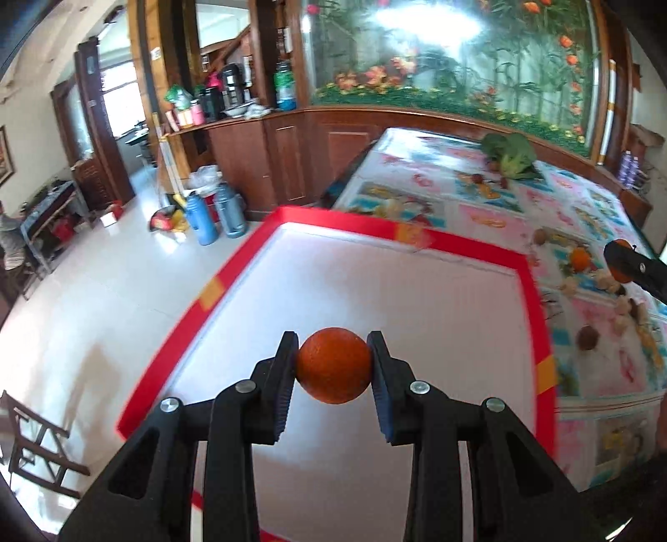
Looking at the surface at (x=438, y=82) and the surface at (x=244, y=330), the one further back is the surface at (x=438, y=82).
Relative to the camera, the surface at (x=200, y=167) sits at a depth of 167 cm.
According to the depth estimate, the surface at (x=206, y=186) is 151 cm from the camera.
